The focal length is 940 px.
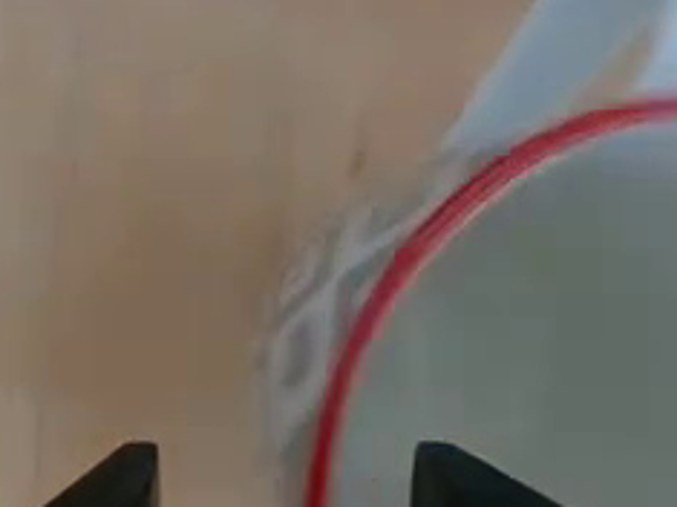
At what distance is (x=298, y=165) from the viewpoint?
19.9cm

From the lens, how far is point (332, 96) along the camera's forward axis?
20.0 centimetres

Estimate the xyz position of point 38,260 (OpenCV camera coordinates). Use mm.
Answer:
(-62, 1, 185)

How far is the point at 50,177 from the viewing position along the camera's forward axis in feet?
0.61

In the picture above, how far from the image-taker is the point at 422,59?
20.5cm

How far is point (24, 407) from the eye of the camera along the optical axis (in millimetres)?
185

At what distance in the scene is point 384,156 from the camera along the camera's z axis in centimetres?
20.4

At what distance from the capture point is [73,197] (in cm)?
18.6

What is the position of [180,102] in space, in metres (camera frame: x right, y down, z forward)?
(-0.033, -0.031, 0.192)

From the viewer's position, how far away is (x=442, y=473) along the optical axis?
0.322 ft

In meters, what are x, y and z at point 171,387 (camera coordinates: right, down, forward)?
(-0.036, 0.028, 0.193)

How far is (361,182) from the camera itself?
202mm
